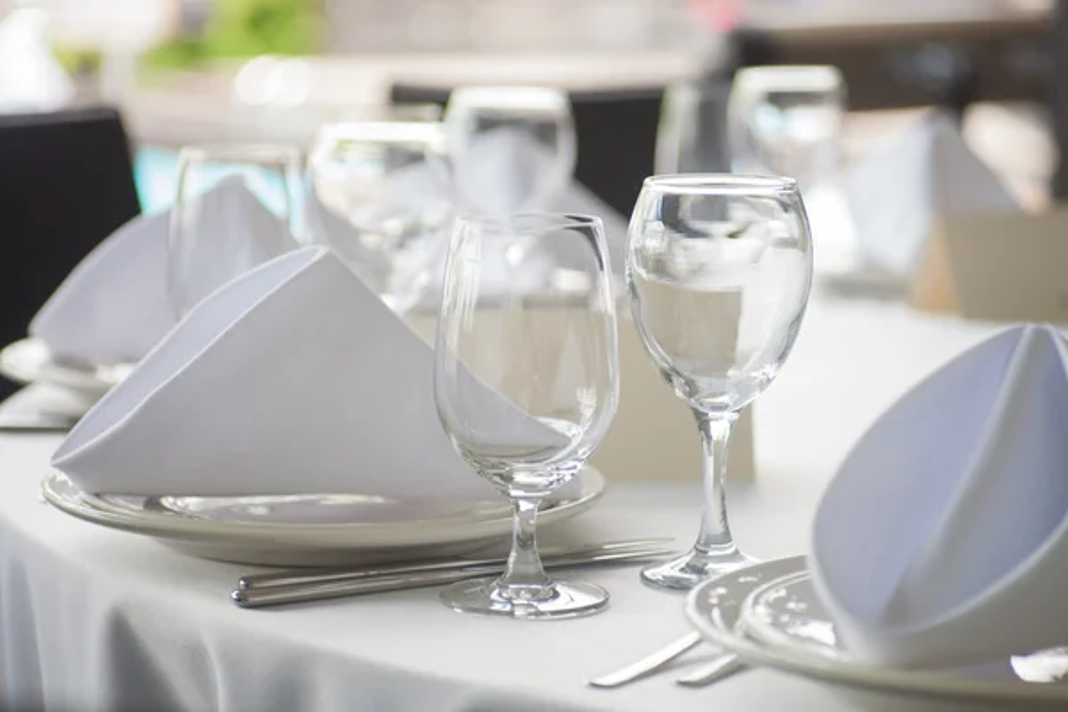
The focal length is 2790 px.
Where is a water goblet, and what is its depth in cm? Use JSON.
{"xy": [716, 317], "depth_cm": 124.9}
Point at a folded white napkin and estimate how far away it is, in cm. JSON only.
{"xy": [285, 401], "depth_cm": 131.1}
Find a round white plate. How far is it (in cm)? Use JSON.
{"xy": [319, 527], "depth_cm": 125.7}
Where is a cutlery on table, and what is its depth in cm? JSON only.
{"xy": [415, 579], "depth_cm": 126.3}
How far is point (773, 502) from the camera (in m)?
1.444
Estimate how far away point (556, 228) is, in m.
1.212
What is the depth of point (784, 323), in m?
1.256
